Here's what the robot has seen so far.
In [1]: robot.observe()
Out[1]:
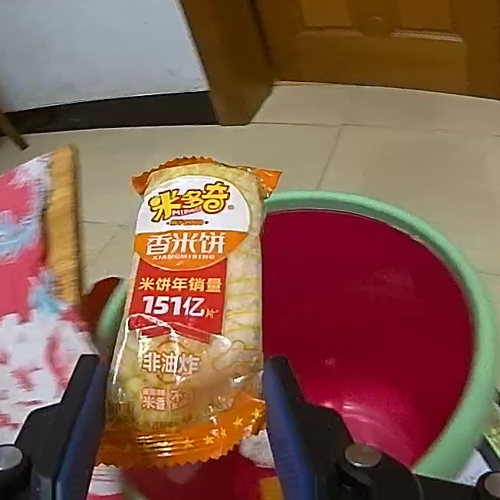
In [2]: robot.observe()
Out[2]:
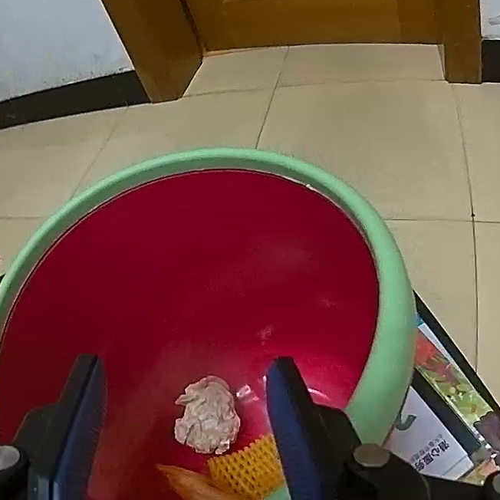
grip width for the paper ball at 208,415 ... 54 mm
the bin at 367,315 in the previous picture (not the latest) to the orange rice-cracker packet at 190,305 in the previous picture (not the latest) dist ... 283 mm
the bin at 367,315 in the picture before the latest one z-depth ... 364 mm
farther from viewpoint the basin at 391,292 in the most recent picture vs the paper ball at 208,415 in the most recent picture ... the paper ball
